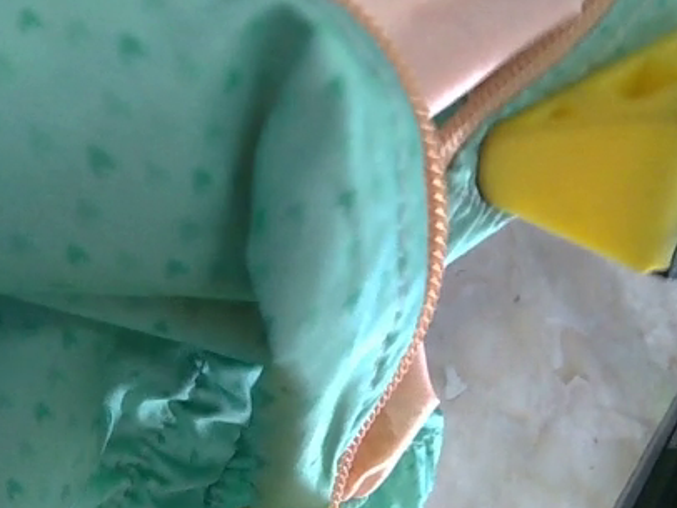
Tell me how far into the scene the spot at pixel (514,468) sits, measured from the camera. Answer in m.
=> Roughly 0.257 meters
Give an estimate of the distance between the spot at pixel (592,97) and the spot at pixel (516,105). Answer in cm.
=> Roughly 1.3 centimeters
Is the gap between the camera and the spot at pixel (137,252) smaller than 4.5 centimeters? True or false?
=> False
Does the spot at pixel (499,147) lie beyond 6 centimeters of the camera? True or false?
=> True
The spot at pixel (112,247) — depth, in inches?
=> Roughly 2.5 inches
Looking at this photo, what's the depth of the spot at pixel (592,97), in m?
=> Roughly 0.126 meters
